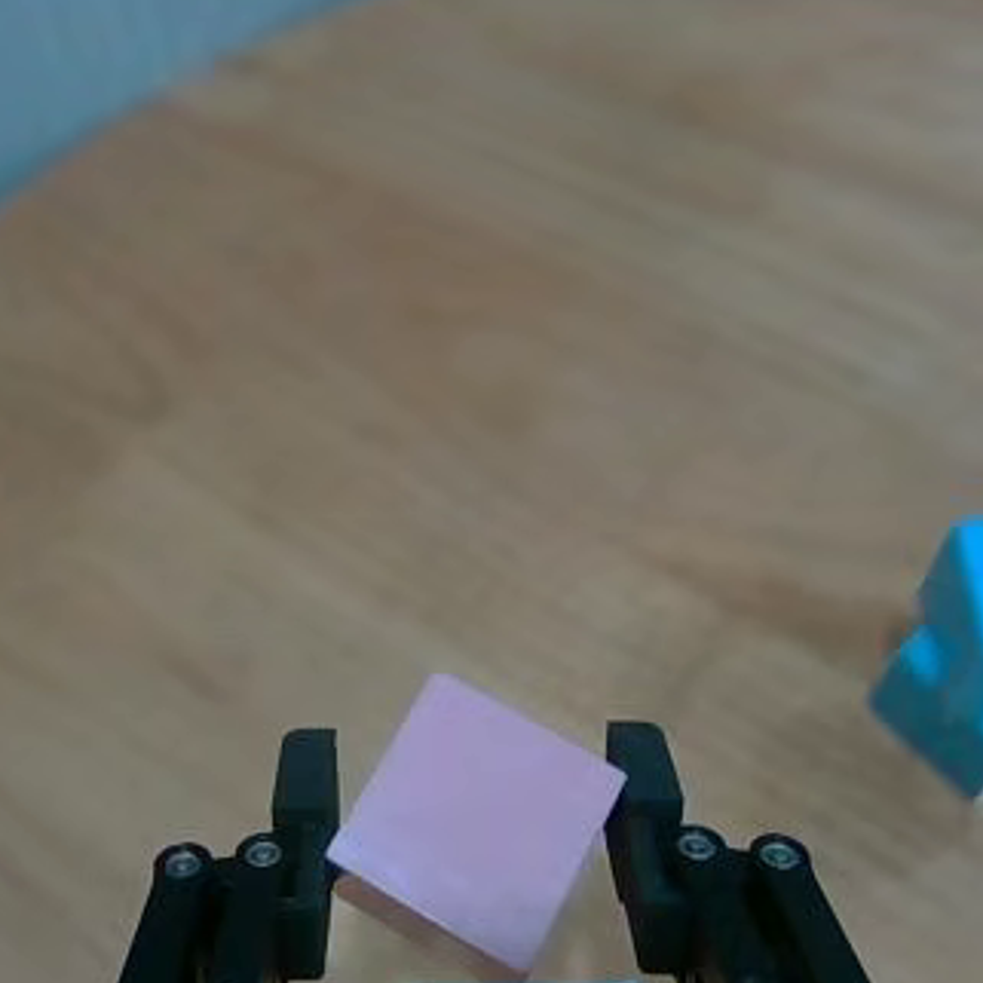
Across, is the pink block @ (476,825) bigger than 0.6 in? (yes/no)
Yes
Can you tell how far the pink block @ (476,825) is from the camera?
About 158 mm from the camera.
